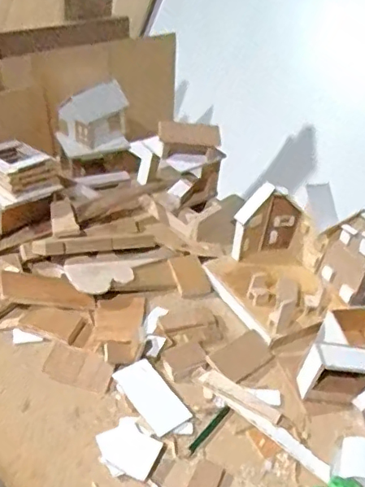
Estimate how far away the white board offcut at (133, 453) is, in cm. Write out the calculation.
Edge pixels: (96, 435), (149, 478)
True size ≈ 7.7 cm
Apparent size = √((149 − 96)² + (478 − 435)²) = 68 px
Focal length ≈ 530 px
Depth = focal length × true size ÷ apparent size = 530 × 7.7 ÷ 68 = 60.0 cm
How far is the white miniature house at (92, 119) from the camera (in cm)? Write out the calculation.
Edge pixels: (96, 85), (96, 157)
True size ≈ 12.7 cm
Apparent size = 157 − 85 = 72 px
Depth = focal length × true size ÷ apparent size = 530 × 12.7 ÷ 72 = 93.5 cm
